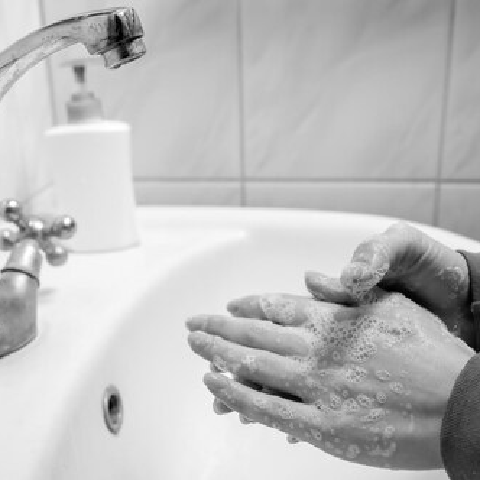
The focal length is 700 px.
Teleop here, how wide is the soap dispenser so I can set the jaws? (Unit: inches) approximately 2.7 inches
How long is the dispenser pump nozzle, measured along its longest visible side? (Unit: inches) approximately 2.1 inches
